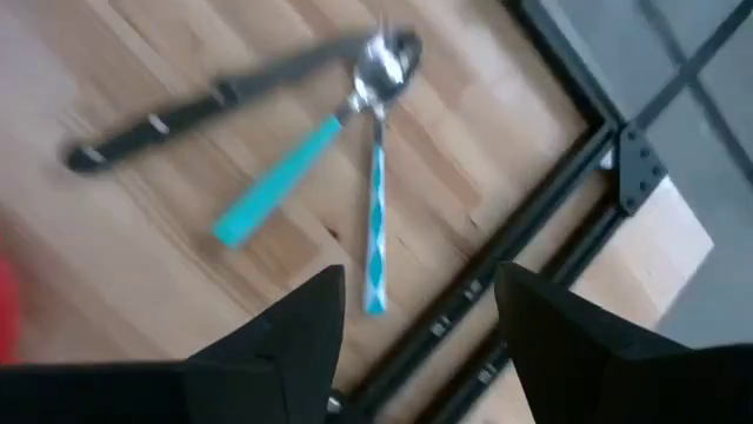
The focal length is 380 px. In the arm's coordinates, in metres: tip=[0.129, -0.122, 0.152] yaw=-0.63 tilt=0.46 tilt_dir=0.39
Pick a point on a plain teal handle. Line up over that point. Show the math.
Plain teal handle: at (252, 207)
Spot straight below the gripper: (339, 243)
Error right in the picture ≈ -0.058 m
Error up in the picture ≈ 0.024 m
Picture right, in the arm's axes = (cos(yaw), sin(yaw)) = (cos(-0.63), sin(-0.63)) = (0.808, -0.589)
Picture up, in the arm's axes = (-sin(yaw), cos(yaw)) = (0.589, 0.808)
Move = error right × picture right + error up × picture up = -0.058 × (0.808, -0.589) + 0.024 × (0.589, 0.808) = (-0.033, 0.054) m
Target = tip + move = (0.129, -0.122) + (-0.033, 0.054) = (0.096, -0.068) m
Length of the move = √((-0.033)² + 0.054²) = 0.063 m
Already lined up (within 0.02 m)? 0.063 ≥ 0.02, so no
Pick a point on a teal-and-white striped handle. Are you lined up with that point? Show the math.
Teal-and-white striped handle: at (374, 293)
Spot straight below the gripper: (339, 243)
Error right in the picture ≈ 0.025 m
Error up in the picture ≈ -0.035 m
Picture right, in the arm's axes = (cos(yaw), sin(yaw)) = (cos(-0.63), sin(-0.63)) = (0.808, -0.589)
Picture up, in the arm's axes = (-sin(yaw), cos(yaw)) = (0.589, 0.808)
Move = error right × picture right + error up × picture up = 0.025 × (0.808, -0.589) + (-0.035) × (0.589, 0.808) = (0.000, -0.043) m
Target = tip + move = (0.129, -0.122) + (0.000, -0.043) = (0.129, -0.165) m
Length of the move = √(0.000² + (-0.043)²) = 0.043 m
Lined up (within 0.02 m)? 0.043 ≥ 0.02, so no
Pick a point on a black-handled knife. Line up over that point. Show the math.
Black-handled knife: at (92, 157)
Spot straight below the gripper: (339, 243)
Error right in the picture ≈ -0.149 m
Error up in the picture ≈ 0.053 m
Picture right, in the arm's axes = (cos(yaw), sin(yaw)) = (cos(-0.63), sin(-0.63)) = (0.808, -0.589)
Picture up, in the arm's axes = (-sin(yaw), cos(yaw)) = (0.589, 0.808)
Move = error right × picture right + error up × picture up = -0.149 × (0.808, -0.589) + 0.053 × (0.589, 0.808) = (-0.089, 0.131) m
Target = tip + move = (0.129, -0.122) + (-0.089, 0.131) = (0.040, 0.009) m
Length of the move = √((-0.089)² + 0.131²) = 0.158 m
Already lined up (within 0.02 m)? 0.158 ≥ 0.02, so no
